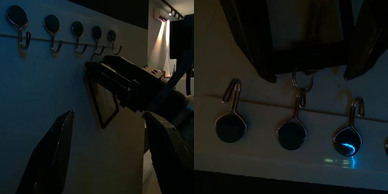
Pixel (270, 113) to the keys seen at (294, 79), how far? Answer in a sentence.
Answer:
The distance from pixel (270, 113) to the keys seen at (294, 79) is 2.9 cm.
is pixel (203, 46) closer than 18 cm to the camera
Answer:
Yes.
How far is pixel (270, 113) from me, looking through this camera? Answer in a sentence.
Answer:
The distance between the camera and pixel (270, 113) comes out to 11.6 cm.
